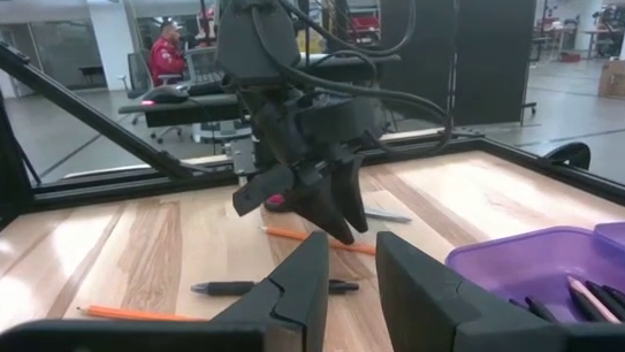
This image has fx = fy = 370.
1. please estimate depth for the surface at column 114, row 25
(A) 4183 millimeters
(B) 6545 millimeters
A
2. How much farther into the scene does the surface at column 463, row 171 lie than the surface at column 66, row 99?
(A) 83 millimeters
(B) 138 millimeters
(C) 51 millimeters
A
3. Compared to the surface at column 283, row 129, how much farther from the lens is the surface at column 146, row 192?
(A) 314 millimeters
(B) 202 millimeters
B
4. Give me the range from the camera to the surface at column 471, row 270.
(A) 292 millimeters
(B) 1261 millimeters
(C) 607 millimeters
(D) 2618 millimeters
A
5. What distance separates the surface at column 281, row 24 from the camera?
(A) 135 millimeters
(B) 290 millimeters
B
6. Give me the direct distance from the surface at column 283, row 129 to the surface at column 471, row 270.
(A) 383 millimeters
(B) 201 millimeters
B
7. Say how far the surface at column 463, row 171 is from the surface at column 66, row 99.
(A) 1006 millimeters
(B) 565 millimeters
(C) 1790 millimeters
B
